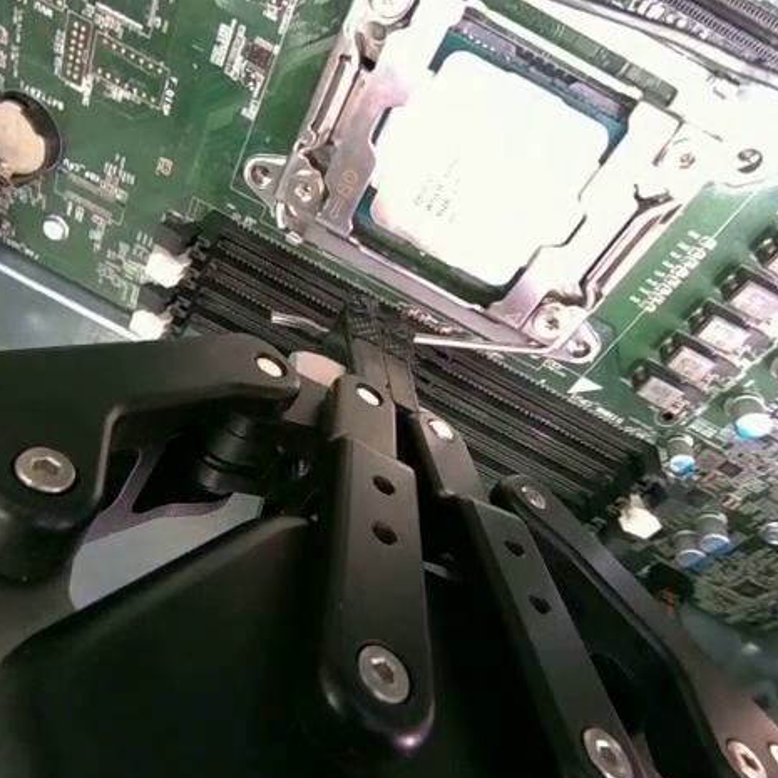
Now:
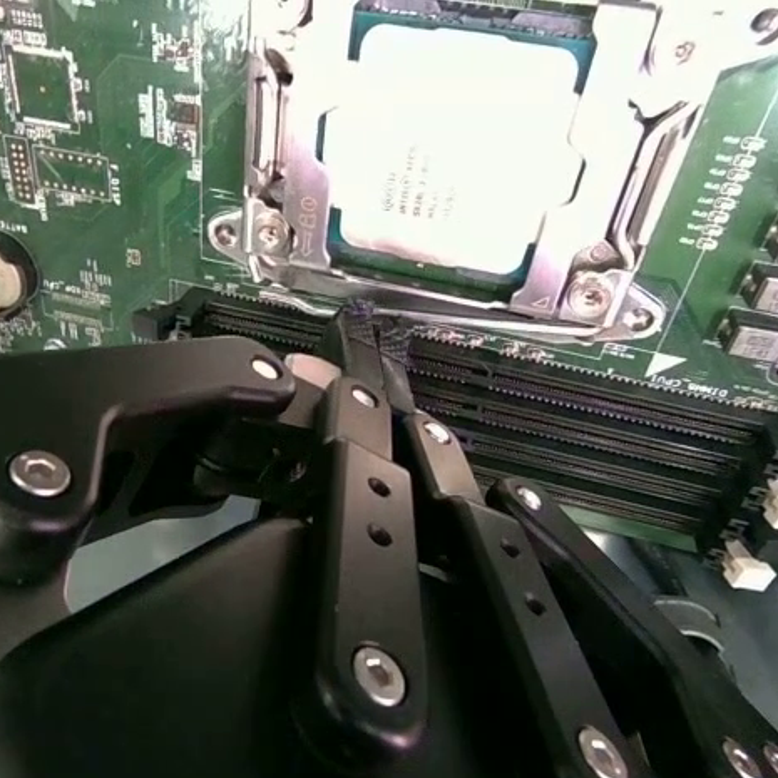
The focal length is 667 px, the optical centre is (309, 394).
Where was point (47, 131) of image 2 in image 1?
[117, 23]
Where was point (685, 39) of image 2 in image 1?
[690, 150]
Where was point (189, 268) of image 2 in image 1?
[215, 192]
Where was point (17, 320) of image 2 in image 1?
[25, 188]
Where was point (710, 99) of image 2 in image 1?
[691, 201]
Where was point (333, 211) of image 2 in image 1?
[369, 189]
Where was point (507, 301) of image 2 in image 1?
[486, 307]
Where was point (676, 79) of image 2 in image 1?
[674, 178]
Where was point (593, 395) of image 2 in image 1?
[525, 398]
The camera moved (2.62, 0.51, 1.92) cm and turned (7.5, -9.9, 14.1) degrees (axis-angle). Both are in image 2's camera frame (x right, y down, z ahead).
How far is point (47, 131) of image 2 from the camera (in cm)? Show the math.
Match in image 1: (117, 23)
Lens distortion: small
Without the rotation = (117, 23) rotated by (-7.5, 9.9, -14.1) degrees = (178, 180)
Disparity in x = 178 - 47 = 131 px
Pixels from centre = 178 - 309 = -131 px
Depth = (focal length × move right - pixels from centre × move ahead) / disparity = (667 × 2.62 - (-131) × 1.92) / 131 = (1747.54 - (-251.52)) / 131 = 1999.06 / 131 = 15.3 cm
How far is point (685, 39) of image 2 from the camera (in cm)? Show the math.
Match in image 1: (690, 150)
Lens distortion: small
Without the rotation = (690, 150) rotated by (-7.5, 9.9, -14.1) degrees = (766, 119)
Disparity in x = 766 - 685 = 81 px
Pixels from centre = 766 - 309 = 457 px
Depth = (focal length × move right - pixels from centre × move ahead) / disparity = (667 × 2.62 - 457 × 1.92) / 81 = (1747.54 - 877.44) / 81 = 870.1 / 81 = 10.7 cm
